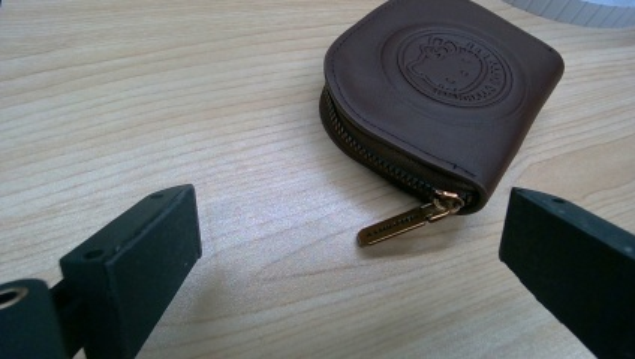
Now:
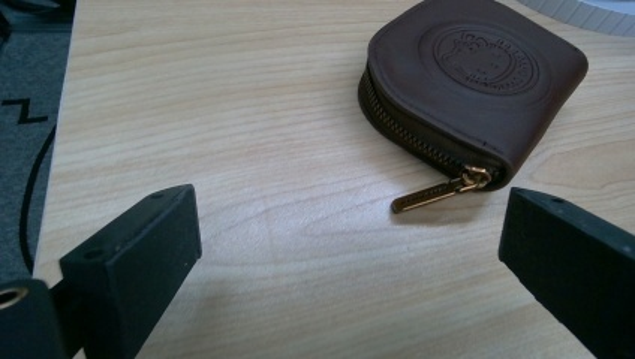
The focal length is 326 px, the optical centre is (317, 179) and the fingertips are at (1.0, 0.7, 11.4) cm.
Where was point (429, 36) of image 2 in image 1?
[392, 43]
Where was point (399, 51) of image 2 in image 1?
[359, 62]
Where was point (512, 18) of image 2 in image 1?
[482, 17]
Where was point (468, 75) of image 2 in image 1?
[435, 86]
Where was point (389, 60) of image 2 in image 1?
[348, 73]
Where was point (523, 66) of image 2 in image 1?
[495, 72]
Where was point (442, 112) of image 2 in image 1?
[408, 132]
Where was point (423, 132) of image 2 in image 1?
[388, 154]
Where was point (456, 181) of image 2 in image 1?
[427, 207]
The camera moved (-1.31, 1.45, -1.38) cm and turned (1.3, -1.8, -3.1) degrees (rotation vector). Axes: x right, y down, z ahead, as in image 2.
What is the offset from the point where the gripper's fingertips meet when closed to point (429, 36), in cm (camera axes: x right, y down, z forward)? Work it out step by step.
Match in image 1: (392, 43)
Lens distortion: small
Without the rotation = (392, 43) rotated by (-1.3, 1.8, 3.1) degrees = (409, 55)
Shift in x = 409 - 429 = -20 px
Pixels from centre = 409 - 317 = 92 px
Depth = (focal length * move right - pixels from centre * move ahead) / shift = (326 * (-1.31) - 92 * (-1.38)) / (-20) = (-427.06 - (-126.96)) / (-20) = -300.1 / (-20) = 15.0 cm
Right of the camera = (x - centre x) * depth / focal length = (429 - 317) * 15.0 / 326 = 5.2 cm
Down from the camera = (y - centre y) * depth / focal length = (36 - 179) * 15.0 / 326 = -6.6 cm
Offset = (right, down, depth) - fingertips = (5.2, -6.6, 15.0) - (1.0, 0.7, 11.4) = (4.2, -7.3, 3.6) cm
Between the fingers? no
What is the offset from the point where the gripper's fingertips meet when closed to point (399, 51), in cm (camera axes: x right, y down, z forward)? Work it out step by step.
Match in image 1: (359, 62)
Lens distortion: small
Without the rotation = (359, 62) rotated by (-1.3, 1.8, 3.1) degrees = (375, 72)
Shift in x = 375 - 399 = -24 px
Pixels from centre = 375 - 317 = 58 px
Depth = (focal length * move right - pixels from centre * move ahead) / shift = (326 * (-1.31) - 58 * (-1.38)) / (-24) = (-427.06 - (-80.04)) / (-24) = -347.02 / (-24) = 14.5 cm
Right of the camera = (x - centre x) * depth / focal length = (399 - 317) * 14.5 / 326 = 3.6 cm
Down from the camera = (y - centre y) * depth / focal length = (51 - 179) * 14.5 / 326 = -5.7 cm
Offset = (right, down, depth) - fingertips = (3.6, -5.7, 14.5) - (1.0, 0.7, 11.4) = (2.6, -6.4, 3.1) cm
Between the fingers? no
